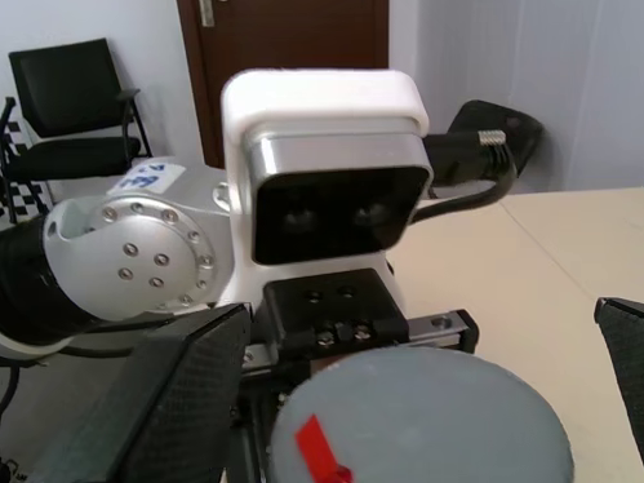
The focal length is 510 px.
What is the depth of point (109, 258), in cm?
19.9
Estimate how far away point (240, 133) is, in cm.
11.0
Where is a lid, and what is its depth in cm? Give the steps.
Location: (414, 469)
Opposite edges: (267, 469), (573, 469)
Apparent span = 573 - 267 = 306 px
Actual span: about 4.6 cm
Distance from the camera = focal length * actual span / apparent span = 510 * 4.6 / 306 = 7.7 cm
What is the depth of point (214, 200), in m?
0.207
